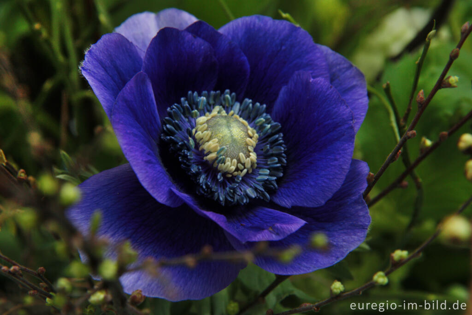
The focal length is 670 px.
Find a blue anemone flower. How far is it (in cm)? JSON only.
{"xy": [225, 148], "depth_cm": 15.5}
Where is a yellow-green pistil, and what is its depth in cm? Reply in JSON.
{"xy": [227, 142], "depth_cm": 15.8}
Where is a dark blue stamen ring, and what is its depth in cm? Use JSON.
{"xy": [226, 145], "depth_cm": 15.8}
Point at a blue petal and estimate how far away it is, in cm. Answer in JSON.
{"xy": [154, 236], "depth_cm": 13.7}
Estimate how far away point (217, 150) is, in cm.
15.6
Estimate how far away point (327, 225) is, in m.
0.14
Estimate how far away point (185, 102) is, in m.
0.16
